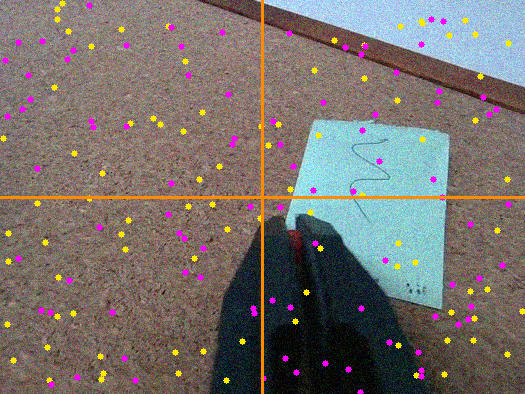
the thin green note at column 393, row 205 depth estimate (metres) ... 0.114
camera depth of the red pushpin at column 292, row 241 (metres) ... 0.085
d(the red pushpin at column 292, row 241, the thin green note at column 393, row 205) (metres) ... 0.050
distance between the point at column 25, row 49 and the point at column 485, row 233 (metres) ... 0.242
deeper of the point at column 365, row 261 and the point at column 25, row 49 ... point at column 25, row 49
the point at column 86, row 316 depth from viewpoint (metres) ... 0.093
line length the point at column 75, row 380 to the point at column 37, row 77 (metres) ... 0.150
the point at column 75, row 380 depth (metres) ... 0.083
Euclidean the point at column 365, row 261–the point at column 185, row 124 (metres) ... 0.093
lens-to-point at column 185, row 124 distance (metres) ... 0.141
